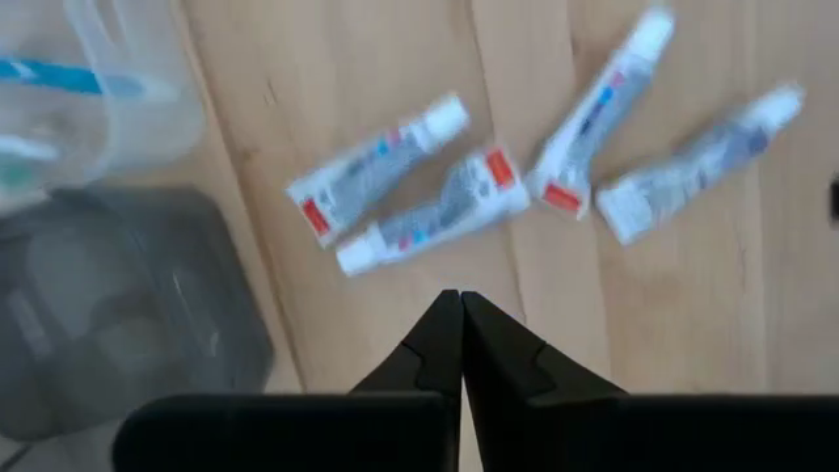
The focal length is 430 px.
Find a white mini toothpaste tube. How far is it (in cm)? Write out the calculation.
Pixel: (336, 192)
Edges: (306, 216), (467, 112)
Span in pixels = √((467 - 306)² + (216 - 112)²) = 192 px
Actual span ≈ 9.9 cm
Depth = focal length × actual span / span in pixels = 430 × 9.9 / 192 = 22.2 cm
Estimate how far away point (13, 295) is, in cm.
23.3
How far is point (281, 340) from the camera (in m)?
0.246
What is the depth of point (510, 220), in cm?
23.4
